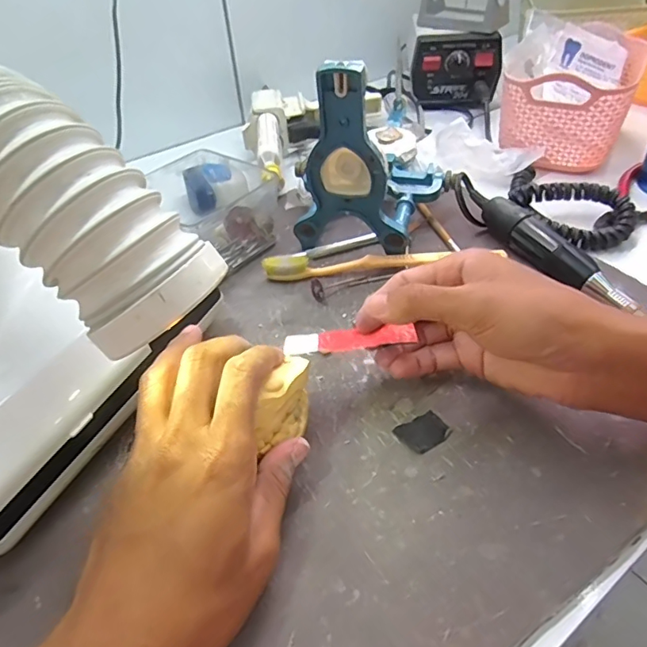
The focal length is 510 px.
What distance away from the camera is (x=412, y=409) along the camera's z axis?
30.2 cm

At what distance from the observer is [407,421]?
0.969 feet

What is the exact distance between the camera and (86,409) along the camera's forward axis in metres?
0.260

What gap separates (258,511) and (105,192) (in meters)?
0.150

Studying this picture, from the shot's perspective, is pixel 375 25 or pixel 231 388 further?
pixel 375 25

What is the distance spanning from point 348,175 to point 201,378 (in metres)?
0.208

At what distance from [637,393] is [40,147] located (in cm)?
27.8

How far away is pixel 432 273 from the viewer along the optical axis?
0.970ft

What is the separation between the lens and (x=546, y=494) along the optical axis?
10.19 inches

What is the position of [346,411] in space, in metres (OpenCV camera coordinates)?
(0.014, 0.052, 0.302)

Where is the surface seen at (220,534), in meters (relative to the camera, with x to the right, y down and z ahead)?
(-0.042, 0.085, 0.206)

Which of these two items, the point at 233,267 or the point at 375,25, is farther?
the point at 375,25

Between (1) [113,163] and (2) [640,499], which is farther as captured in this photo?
(2) [640,499]

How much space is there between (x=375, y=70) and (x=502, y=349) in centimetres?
65.8

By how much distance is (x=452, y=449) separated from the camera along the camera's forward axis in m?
0.281

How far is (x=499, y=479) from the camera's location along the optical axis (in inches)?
10.46

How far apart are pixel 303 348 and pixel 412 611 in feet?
0.454

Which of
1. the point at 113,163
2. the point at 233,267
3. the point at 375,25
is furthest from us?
the point at 375,25

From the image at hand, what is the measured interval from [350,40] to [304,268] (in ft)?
1.648

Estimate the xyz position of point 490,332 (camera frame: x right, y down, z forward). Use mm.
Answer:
(81, 4, 246)

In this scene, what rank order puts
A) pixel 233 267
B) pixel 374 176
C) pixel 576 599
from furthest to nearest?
pixel 233 267 > pixel 374 176 > pixel 576 599

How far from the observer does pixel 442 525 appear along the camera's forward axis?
0.250 metres

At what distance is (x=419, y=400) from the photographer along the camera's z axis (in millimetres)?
306
